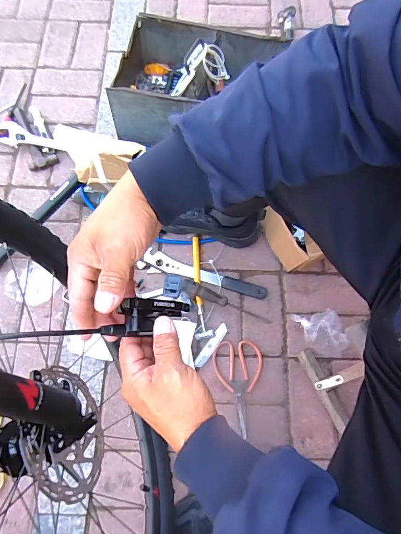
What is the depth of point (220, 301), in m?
0.824
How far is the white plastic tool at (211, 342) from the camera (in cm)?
82.4
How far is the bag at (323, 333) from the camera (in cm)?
79.6
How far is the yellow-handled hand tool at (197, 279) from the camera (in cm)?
86.1
